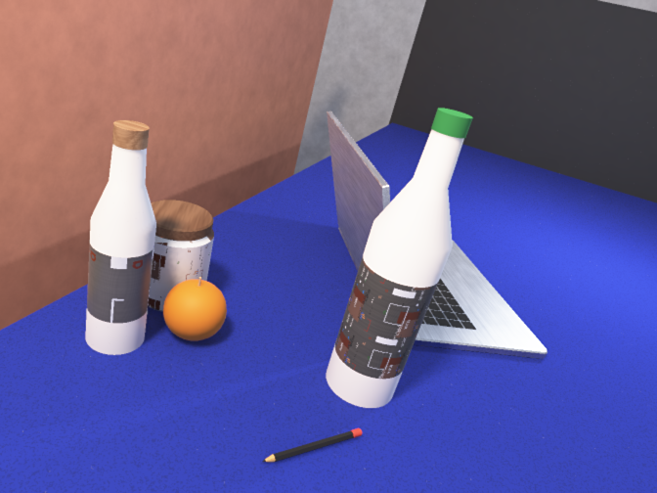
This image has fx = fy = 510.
Of the two, the pencil located at column 314, row 445 and the spot at column 540, row 131, which one is farther back? Use a full sentence.
Between the spot at column 540, row 131 and the pencil located at column 314, row 445, the one that lies farther from the camera is the spot at column 540, row 131.
Estimate how far from the lens the jar located at column 179, row 247 is. (in centimetres) Use a full sentence.
The estimated depth of the jar located at column 179, row 247 from the camera is 55.2 cm.
What's the camera depth reading for the spot at column 645, row 205? (in centimetres) Use a full sentence.
The z-distance from the camera to the spot at column 645, row 205 is 169.3 cm.
How far apart are the jar located at column 179, row 247 and the bottle located at column 398, row 274 in real space, point to point? (in centimetres) Use a full sentence.
Measured point to point, the jar located at column 179, row 247 and the bottle located at column 398, row 274 are 24.1 cm apart.
Need depth of the bottle located at column 398, row 274 from the camera. (in centimetres) Use a full sentence.
Measured from the camera, the bottle located at column 398, row 274 is 47.2 cm away.
How far away does the spot at column 397, row 330 sit from the point where this was shot? (in centimetres) Use a full sentence.
The camera is separated from the spot at column 397, row 330 by 49.7 cm.
How far does the spot at column 423, row 251 lie from the point of view of this shot? (in centimetres) Use a full sentence.
The spot at column 423, row 251 sits 46.1 cm from the camera.
Distance, the spot at column 486, row 277 to the pencil located at column 314, row 445? (in centimetres) Use a full sentence.
Going straight from the spot at column 486, row 277 to the pencil located at column 314, row 445 covers 54.1 cm.
